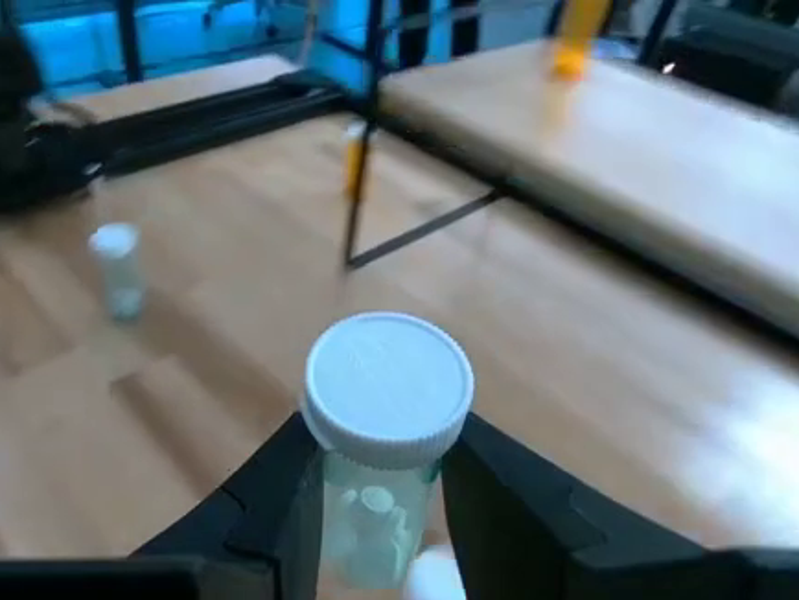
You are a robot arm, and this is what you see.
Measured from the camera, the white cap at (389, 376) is 8.9 centimeters away.
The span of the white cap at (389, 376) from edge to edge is 2.4 centimeters.
